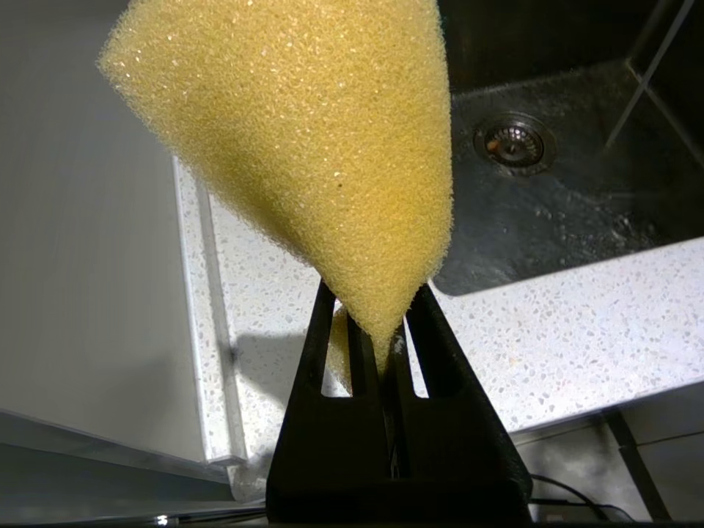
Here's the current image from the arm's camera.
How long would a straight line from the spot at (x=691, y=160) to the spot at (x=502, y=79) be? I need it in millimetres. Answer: Approx. 284mm
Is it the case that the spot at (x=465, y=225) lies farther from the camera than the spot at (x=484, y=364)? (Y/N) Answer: Y
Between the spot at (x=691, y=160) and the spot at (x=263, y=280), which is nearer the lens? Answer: The spot at (x=263, y=280)
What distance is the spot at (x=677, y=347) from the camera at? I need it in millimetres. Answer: Approx. 338mm
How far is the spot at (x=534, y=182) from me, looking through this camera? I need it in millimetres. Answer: Approx. 670mm
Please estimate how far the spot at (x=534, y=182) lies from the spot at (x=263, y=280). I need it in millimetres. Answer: Approx. 464mm
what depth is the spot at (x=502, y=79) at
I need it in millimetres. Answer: Approx. 743mm
